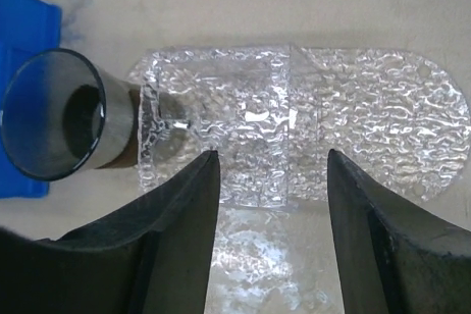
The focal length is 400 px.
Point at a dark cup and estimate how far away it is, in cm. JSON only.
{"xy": [59, 127], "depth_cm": 28.8}
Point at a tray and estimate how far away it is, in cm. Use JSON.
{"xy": [370, 116], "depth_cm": 29.7}
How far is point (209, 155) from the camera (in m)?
0.14
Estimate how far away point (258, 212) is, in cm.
31.5
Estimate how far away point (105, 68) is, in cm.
37.4
